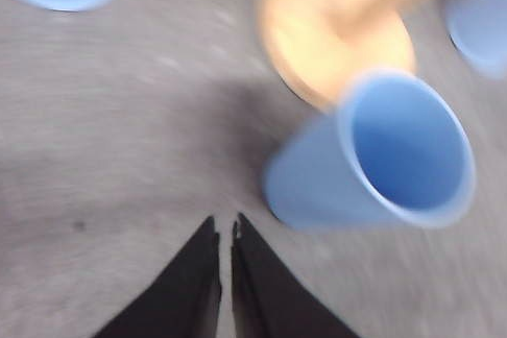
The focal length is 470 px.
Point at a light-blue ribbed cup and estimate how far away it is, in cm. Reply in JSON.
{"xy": [386, 160], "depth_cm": 30.8}
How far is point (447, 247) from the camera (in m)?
0.372
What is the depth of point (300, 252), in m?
0.319
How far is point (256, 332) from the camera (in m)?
0.080
